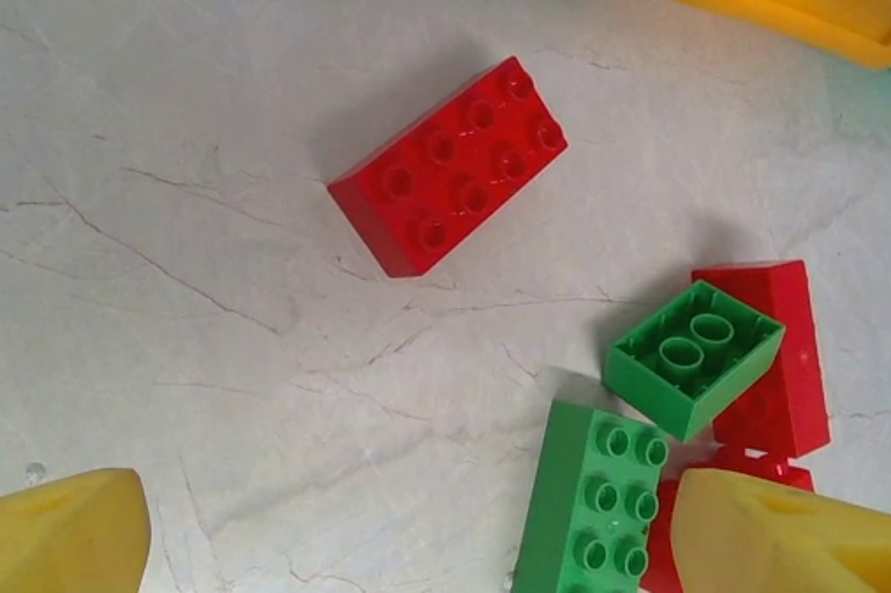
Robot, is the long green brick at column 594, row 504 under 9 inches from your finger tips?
yep
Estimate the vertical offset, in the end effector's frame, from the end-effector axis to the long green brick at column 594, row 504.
down by 3.1 inches
